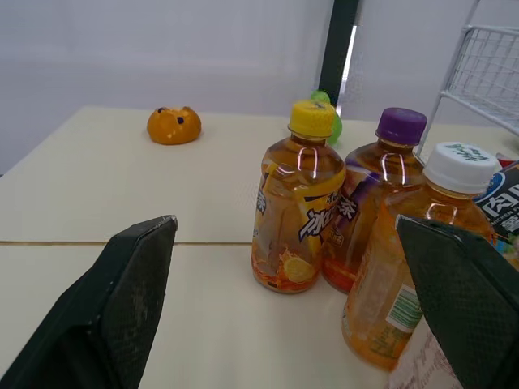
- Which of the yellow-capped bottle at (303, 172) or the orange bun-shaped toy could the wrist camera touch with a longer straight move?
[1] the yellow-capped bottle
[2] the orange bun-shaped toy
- 2
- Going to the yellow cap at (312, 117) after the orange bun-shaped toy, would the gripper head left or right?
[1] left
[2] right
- 2
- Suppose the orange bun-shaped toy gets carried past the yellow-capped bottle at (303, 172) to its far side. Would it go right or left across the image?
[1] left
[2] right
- 2
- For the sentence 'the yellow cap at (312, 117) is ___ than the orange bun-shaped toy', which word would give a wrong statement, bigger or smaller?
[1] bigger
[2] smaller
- 1
